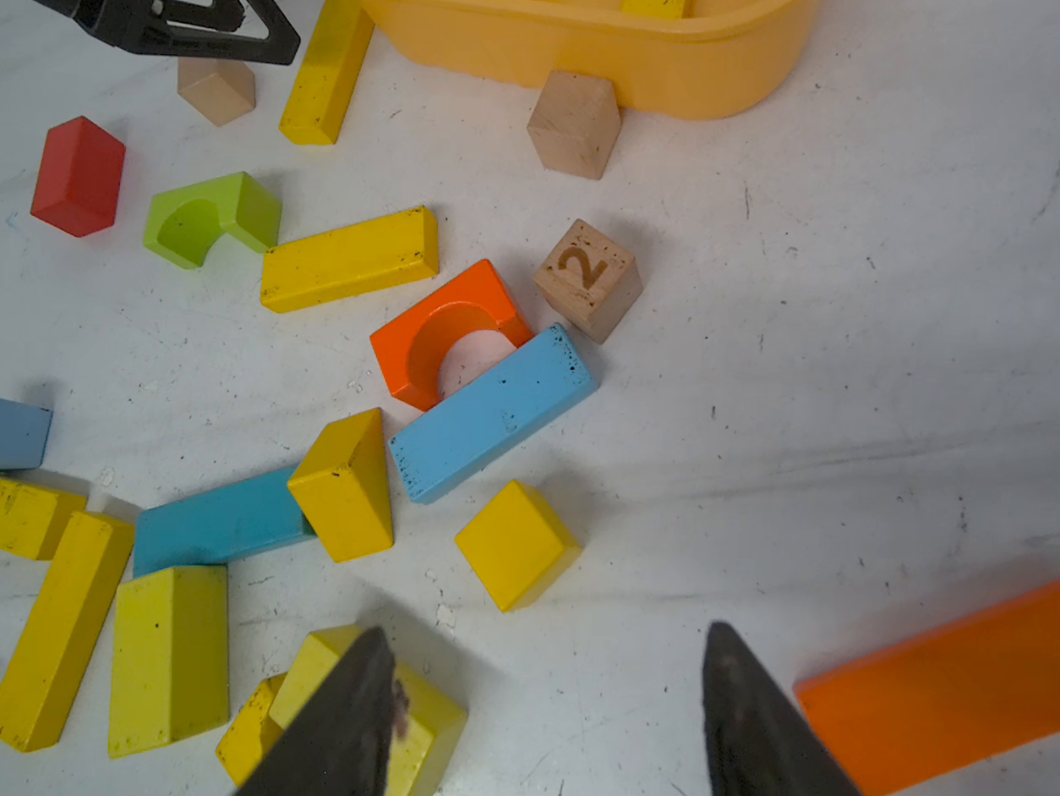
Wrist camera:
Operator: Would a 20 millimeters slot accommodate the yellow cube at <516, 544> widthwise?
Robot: no
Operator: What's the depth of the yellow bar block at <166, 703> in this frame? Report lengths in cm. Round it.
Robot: 21 centimeters from the camera.
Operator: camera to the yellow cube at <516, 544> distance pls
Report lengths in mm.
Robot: 196 millimeters or so.
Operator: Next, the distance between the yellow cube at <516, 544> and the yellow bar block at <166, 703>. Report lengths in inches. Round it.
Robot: Best guess: 6 inches.
